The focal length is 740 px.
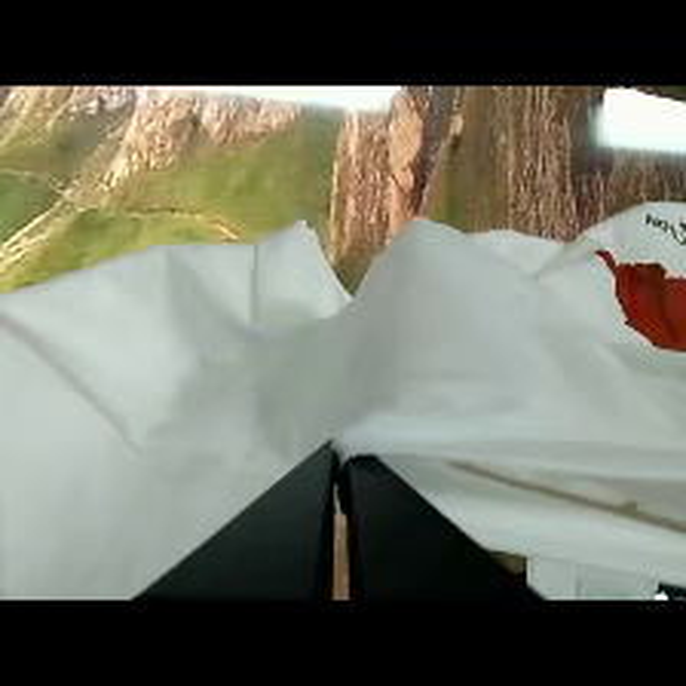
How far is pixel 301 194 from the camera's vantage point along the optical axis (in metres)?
0.392

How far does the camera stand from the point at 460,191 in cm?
40.9

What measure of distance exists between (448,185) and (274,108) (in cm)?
10.4

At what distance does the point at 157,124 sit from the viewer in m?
0.388

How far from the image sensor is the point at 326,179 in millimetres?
394

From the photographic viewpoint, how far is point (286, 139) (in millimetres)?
394

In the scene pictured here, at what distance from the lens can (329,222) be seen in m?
0.394

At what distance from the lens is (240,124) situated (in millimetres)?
394

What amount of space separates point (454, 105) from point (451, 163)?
33 millimetres

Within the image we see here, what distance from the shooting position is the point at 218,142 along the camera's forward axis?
394 millimetres

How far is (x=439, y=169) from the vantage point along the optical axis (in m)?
0.407

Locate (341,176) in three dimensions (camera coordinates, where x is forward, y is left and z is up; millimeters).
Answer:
(396, -12, 96)

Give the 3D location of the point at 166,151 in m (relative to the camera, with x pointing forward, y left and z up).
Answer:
(0.389, 0.081, 0.108)

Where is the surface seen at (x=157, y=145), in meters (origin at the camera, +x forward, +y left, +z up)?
(0.389, 0.086, 0.111)
